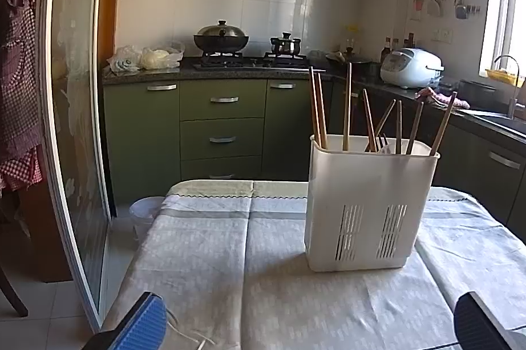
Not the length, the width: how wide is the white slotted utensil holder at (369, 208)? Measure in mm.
140 millimeters
